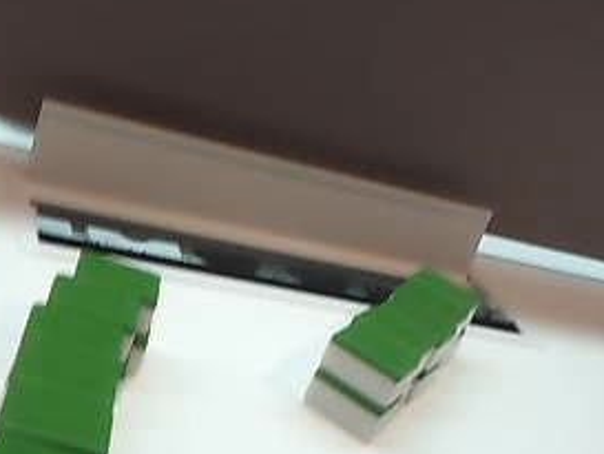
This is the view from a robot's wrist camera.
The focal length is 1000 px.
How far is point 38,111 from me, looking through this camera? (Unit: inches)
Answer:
27.0 in
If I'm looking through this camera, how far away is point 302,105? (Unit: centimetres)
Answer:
75.0 cm
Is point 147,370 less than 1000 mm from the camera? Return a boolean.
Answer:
true
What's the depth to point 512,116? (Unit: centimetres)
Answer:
81.2 cm
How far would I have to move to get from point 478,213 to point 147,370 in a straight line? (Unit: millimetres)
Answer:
381 mm
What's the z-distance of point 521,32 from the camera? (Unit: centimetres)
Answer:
77.6 cm
